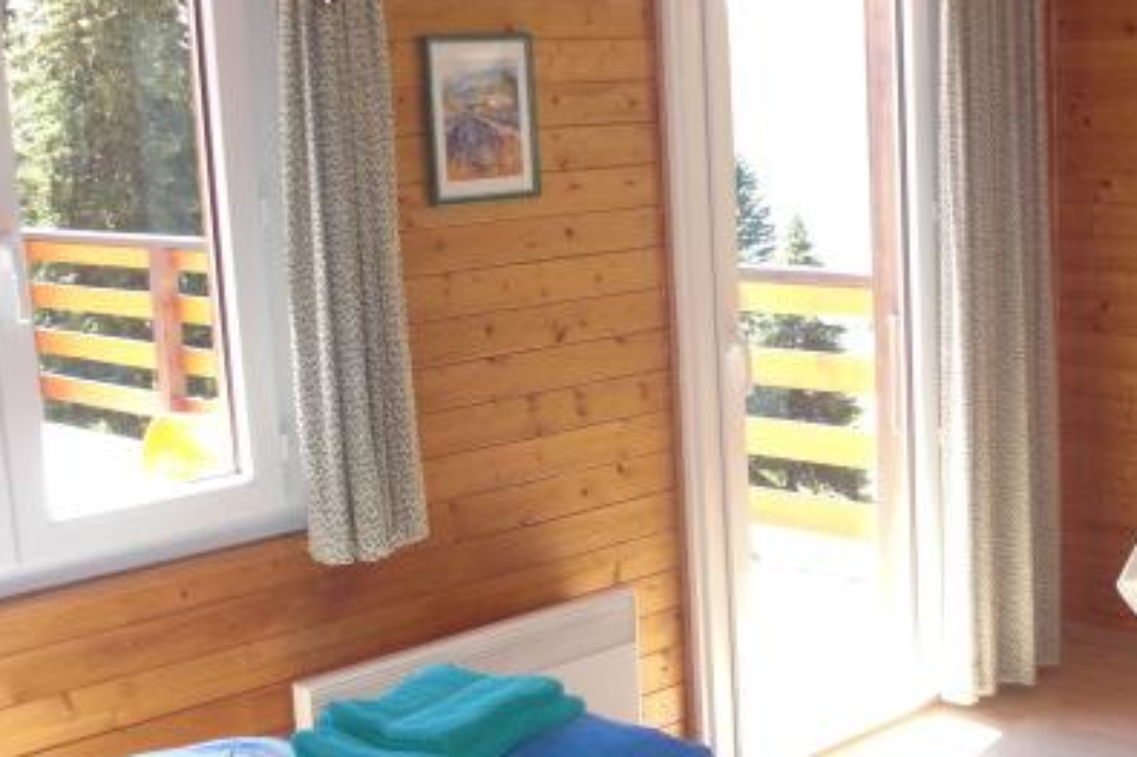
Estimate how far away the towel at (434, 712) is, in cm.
297.3
